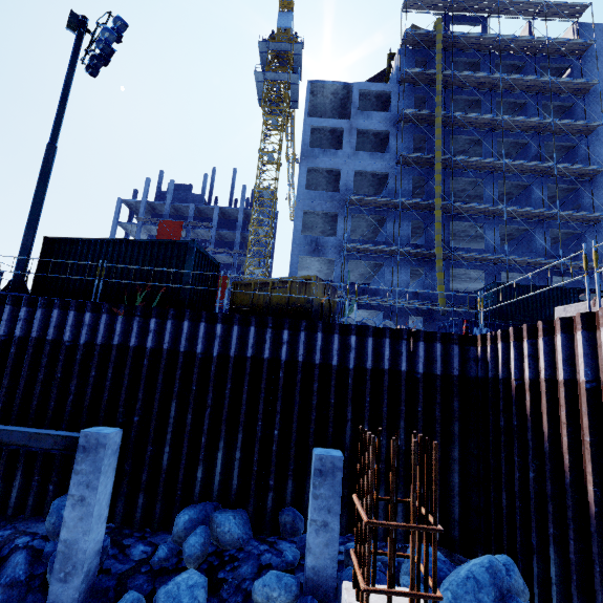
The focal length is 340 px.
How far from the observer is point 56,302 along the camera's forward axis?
10.0 meters

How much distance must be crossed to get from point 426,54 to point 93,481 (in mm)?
39248

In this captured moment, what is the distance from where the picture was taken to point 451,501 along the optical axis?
9.07m

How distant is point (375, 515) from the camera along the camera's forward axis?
2.68 m

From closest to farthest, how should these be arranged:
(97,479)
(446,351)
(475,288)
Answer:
(97,479)
(446,351)
(475,288)

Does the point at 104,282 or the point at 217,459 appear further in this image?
the point at 104,282

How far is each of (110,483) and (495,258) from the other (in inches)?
1091

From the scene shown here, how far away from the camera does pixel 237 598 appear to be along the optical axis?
6697 millimetres

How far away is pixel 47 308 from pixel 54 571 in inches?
273

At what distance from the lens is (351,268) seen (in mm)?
30881

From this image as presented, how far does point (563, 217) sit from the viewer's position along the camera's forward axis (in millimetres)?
27219

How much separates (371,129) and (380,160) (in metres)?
3.12

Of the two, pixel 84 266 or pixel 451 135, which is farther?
pixel 451 135

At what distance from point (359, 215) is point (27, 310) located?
23646 mm

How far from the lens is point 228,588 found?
689 cm

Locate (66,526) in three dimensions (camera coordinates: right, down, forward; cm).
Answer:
(-478, 458, 659)

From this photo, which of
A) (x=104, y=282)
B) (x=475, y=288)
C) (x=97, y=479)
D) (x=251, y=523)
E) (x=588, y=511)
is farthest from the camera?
(x=475, y=288)

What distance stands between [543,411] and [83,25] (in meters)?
19.9

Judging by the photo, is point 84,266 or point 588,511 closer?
point 588,511

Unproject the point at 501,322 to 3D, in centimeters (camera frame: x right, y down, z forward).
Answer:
(1232, 132, 2103)

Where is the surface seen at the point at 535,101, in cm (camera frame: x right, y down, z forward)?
(2049, -1756, 3045)

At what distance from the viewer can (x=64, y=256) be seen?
12.2 metres

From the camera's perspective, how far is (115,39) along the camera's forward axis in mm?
13109
